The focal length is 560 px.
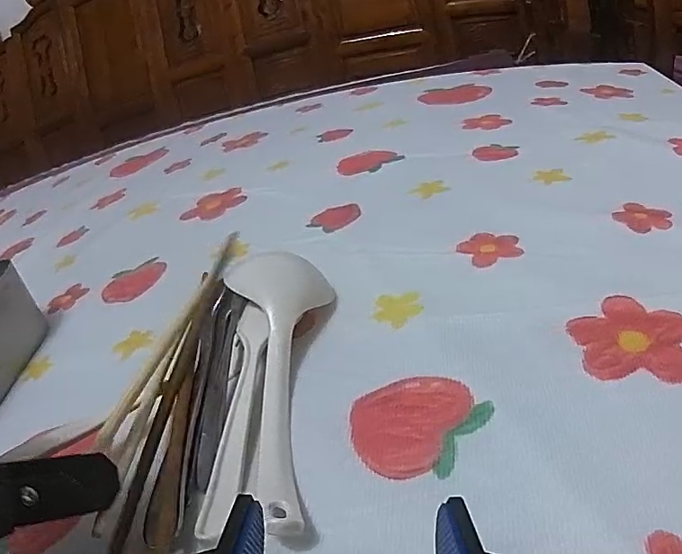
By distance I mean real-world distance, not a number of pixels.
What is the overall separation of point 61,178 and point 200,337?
643 millimetres

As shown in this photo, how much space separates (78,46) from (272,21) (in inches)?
22.90

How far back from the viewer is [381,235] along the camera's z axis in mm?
325

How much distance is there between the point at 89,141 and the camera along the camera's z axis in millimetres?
1454

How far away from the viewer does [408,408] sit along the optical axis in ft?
0.67

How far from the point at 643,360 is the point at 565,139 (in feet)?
0.84

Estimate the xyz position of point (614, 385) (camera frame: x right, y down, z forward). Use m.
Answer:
(0.102, 0.037, 0.187)

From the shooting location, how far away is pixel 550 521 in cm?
14.8

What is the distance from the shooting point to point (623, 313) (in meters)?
0.22

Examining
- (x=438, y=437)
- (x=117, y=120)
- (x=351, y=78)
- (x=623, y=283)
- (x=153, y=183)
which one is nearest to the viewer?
(x=438, y=437)

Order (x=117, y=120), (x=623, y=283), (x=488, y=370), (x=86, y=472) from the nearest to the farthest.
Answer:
(x=86, y=472) → (x=488, y=370) → (x=623, y=283) → (x=117, y=120)

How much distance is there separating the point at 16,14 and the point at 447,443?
6.027ft

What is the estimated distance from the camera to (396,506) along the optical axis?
0.17 meters

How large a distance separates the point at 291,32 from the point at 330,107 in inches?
30.11

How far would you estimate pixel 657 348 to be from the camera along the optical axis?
19.7cm

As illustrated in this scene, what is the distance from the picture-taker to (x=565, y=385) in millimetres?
193

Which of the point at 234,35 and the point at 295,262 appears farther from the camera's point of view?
the point at 234,35

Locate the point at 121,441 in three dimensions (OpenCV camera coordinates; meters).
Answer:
(-0.098, 0.069, 0.223)

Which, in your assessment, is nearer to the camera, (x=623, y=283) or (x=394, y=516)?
(x=394, y=516)

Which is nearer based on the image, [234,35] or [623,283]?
[623,283]

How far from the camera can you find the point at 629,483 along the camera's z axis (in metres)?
0.15

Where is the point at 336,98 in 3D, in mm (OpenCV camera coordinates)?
(-5, -220, 655)

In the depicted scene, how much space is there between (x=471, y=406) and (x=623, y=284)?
0.10 metres
